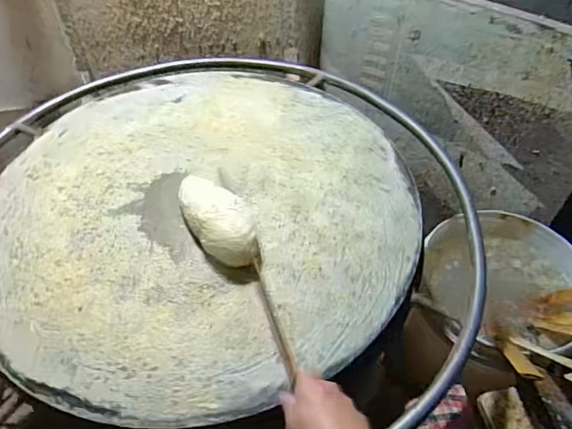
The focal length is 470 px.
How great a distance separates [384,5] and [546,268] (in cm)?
59.1

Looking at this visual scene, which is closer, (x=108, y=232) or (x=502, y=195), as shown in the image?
(x=108, y=232)

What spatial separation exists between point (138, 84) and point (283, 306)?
55.1cm

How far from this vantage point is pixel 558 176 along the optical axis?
3.010ft

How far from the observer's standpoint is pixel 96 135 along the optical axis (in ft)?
2.60

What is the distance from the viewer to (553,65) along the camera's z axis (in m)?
0.84

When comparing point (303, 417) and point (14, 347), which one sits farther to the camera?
point (14, 347)

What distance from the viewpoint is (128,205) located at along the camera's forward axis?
691 millimetres

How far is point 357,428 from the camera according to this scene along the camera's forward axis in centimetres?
41.6

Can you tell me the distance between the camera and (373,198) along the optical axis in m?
0.69

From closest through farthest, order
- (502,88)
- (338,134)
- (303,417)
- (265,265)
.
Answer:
(303,417) < (265,265) < (338,134) < (502,88)

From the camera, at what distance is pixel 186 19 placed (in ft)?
3.39

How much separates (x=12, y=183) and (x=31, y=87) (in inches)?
17.89

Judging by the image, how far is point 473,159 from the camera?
103.1 centimetres

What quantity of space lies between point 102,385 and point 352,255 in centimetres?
34.3

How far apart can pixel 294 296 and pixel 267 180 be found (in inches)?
8.15

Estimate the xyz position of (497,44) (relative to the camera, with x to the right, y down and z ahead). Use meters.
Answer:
(0.379, -0.303, 0.877)

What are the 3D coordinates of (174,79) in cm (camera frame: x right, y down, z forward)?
(-21.1, -25.3, 90.0)

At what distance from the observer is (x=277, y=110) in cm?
83.6

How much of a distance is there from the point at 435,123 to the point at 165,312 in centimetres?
73.5

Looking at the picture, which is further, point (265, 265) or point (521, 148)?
point (521, 148)

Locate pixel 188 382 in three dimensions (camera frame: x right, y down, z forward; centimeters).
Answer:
(-11.0, 19.0, 52.1)

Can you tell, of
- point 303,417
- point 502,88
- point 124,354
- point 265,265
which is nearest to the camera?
point 303,417
